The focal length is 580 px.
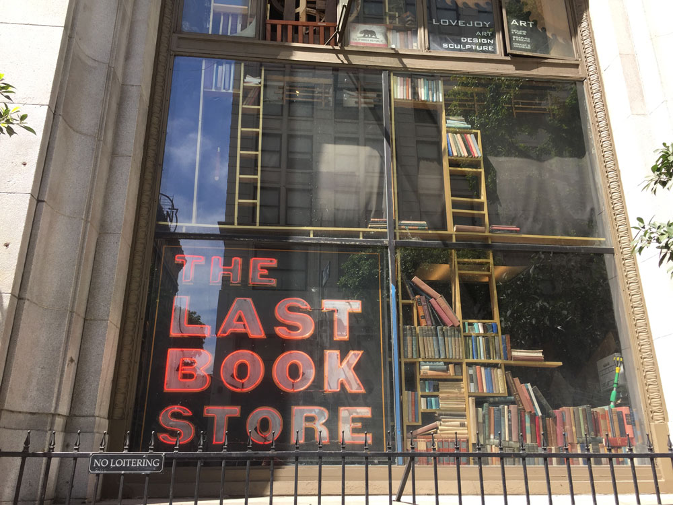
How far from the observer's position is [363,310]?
26.3ft

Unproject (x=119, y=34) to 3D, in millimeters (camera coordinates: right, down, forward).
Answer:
(-3092, -3111, 8195)

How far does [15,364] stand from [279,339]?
312 centimetres

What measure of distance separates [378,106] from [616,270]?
4.42 m

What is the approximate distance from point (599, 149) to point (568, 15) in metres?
2.77

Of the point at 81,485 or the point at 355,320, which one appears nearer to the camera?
the point at 81,485

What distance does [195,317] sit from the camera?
773cm

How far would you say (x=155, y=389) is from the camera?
7.34m

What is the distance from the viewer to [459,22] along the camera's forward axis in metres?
10.1

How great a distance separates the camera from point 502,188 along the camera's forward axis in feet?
29.3

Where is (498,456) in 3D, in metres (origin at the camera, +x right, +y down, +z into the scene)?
(1.45, 1.82, 5.14)

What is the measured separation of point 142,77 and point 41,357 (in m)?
4.22

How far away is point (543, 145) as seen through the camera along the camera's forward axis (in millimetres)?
9281

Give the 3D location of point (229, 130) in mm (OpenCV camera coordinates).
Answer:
(-1647, -1864, 8828)

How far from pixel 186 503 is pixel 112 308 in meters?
2.49

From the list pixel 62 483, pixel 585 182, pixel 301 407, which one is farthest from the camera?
pixel 585 182

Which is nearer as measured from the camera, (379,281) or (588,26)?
(379,281)

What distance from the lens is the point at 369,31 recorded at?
977 centimetres

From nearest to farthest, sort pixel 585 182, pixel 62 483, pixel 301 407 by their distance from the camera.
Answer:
pixel 62 483
pixel 301 407
pixel 585 182

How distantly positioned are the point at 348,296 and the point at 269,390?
1679 mm

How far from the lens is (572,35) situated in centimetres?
1015

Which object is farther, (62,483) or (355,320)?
(355,320)

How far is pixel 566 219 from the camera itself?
8.87m
